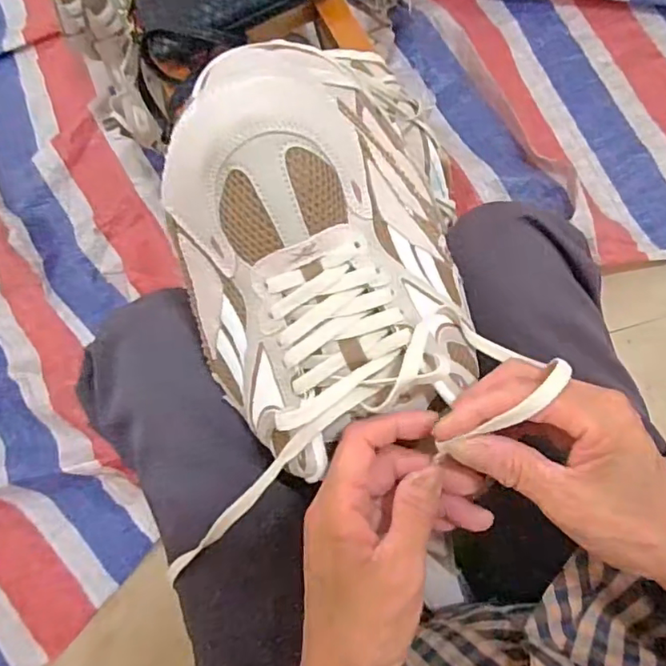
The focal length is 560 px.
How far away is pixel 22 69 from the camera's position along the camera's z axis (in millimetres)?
1050

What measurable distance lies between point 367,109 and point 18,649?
2.683 ft

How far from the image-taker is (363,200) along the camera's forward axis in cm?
28.7

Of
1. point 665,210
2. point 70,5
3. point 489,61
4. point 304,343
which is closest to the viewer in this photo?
point 304,343

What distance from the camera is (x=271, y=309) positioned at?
287 mm

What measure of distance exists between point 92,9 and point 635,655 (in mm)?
843

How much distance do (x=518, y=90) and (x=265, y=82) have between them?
760 mm

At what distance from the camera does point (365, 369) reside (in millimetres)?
287

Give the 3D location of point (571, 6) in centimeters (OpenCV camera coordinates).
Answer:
(41.4, -56.3, 87.4)

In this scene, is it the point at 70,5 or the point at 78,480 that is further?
the point at 78,480

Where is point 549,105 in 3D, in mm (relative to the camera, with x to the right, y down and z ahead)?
(361, -377, 856)

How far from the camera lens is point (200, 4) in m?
0.57

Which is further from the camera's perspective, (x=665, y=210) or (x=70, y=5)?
(x=665, y=210)

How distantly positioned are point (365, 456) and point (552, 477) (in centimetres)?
8.9

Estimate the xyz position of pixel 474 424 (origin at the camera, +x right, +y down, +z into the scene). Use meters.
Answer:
(0.068, 0.043, 0.260)

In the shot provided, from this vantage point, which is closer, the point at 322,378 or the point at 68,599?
the point at 322,378

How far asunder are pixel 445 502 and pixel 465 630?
112 millimetres

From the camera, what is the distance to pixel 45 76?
103.8 centimetres

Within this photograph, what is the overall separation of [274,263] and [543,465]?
15.9 centimetres

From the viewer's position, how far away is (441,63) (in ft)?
2.90

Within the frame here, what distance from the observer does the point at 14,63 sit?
3.483ft

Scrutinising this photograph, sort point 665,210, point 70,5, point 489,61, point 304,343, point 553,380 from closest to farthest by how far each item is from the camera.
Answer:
point 553,380, point 304,343, point 70,5, point 665,210, point 489,61

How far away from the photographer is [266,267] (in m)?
0.28
